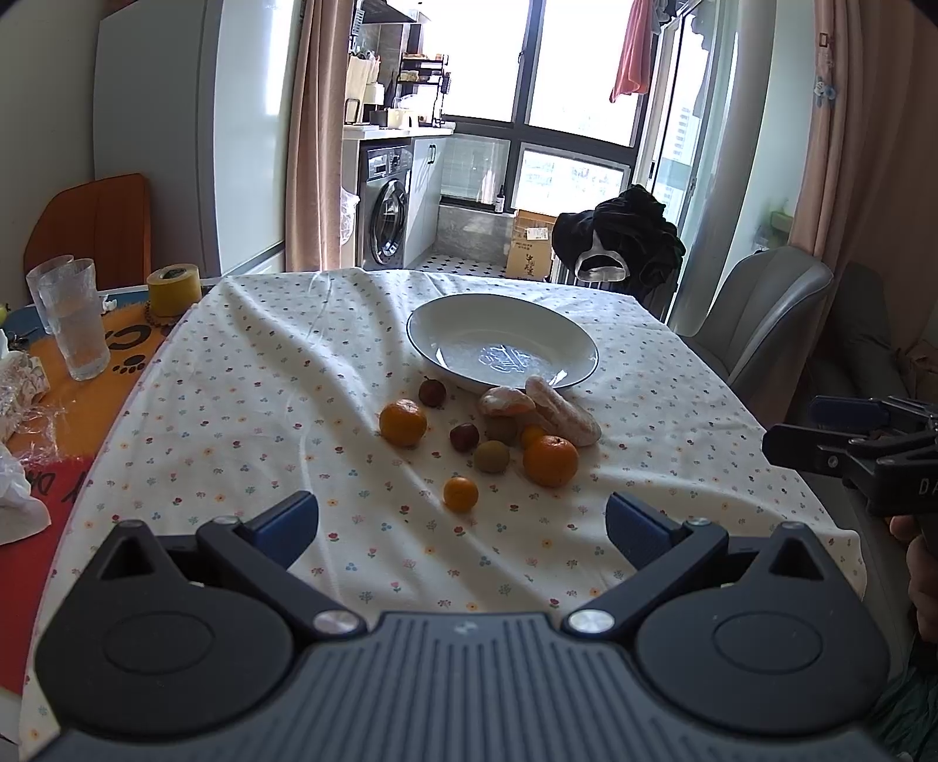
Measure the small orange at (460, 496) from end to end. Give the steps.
Physical size ≈ 2.8 cm
Endpoints: (460, 476), (460, 514)
Size in pixels = 514 − 476 = 38 px
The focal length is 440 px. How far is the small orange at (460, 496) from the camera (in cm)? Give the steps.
Depth = focal length × physical size / size in pixels = 440 × 2.8 / 38 = 32.4 cm
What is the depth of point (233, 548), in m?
0.076
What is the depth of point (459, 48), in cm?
228.4
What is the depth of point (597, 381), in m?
0.486
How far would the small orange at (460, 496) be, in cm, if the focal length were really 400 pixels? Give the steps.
Depth = focal length × physical size / size in pixels = 400 × 2.8 / 38 = 29.5 cm
